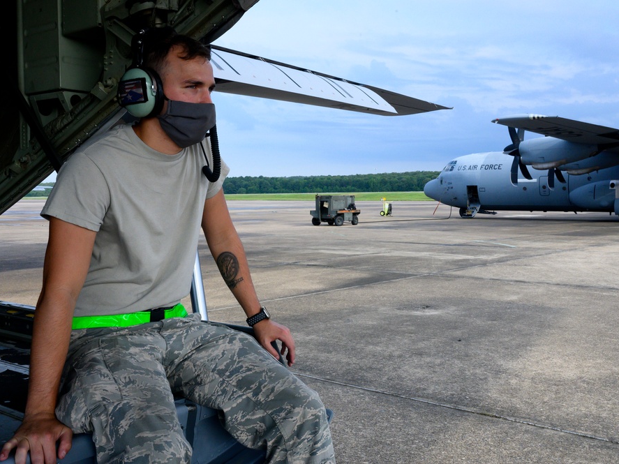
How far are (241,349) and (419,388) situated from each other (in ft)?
6.71

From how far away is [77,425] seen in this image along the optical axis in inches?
68.5

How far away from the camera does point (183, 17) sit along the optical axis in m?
3.12

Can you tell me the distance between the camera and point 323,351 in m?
4.82

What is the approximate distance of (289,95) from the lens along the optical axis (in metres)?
6.15

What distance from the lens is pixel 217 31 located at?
128 inches

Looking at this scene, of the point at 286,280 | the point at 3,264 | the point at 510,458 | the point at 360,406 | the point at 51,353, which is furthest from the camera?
the point at 3,264

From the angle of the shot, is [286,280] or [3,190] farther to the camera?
[286,280]

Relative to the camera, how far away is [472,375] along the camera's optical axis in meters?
4.18

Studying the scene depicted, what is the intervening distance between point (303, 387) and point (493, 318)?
4.40 metres

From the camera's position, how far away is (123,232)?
2123 mm

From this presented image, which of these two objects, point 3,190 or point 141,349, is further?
point 3,190

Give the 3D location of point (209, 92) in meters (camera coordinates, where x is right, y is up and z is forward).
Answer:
(-0.39, 0.54, 2.29)

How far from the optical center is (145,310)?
2227 millimetres

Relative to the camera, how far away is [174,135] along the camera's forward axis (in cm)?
223

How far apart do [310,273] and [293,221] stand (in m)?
15.5

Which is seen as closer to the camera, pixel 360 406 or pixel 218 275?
pixel 360 406

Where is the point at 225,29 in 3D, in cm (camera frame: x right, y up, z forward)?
(-46, 111, 325)

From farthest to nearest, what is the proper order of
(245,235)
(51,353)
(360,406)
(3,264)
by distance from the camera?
(245,235)
(3,264)
(360,406)
(51,353)

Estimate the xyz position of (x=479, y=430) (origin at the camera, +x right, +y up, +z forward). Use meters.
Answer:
(0.93, -1.09, 3.22)

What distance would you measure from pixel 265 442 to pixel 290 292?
5.69m

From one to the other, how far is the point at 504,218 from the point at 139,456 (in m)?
26.4

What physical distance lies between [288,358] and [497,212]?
32.5 metres
